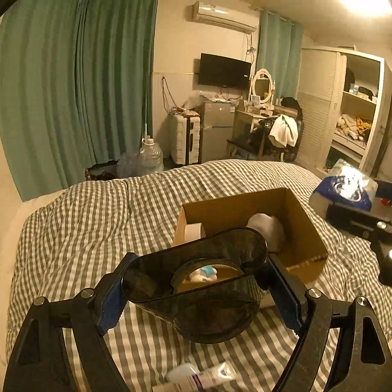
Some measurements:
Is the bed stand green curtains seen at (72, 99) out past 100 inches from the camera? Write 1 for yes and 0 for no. 0
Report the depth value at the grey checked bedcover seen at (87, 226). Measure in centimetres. 41.3 centimetres
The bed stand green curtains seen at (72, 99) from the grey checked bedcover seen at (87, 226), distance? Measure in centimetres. 199.1 centimetres
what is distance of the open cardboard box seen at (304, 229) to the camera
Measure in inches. 10.8 inches
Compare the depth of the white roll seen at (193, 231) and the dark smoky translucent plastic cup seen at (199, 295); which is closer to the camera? The dark smoky translucent plastic cup
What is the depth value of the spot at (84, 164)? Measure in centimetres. 196.7 centimetres
